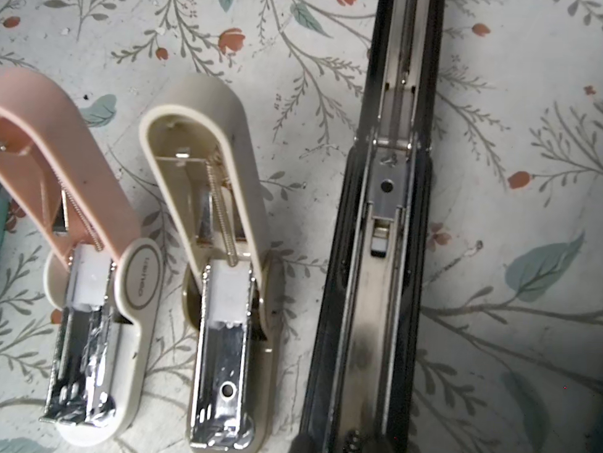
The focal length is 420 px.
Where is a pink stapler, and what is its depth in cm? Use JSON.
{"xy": [21, 123], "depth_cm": 9.7}
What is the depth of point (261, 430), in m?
0.133
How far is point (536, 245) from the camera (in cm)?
14.9
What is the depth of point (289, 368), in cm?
14.5
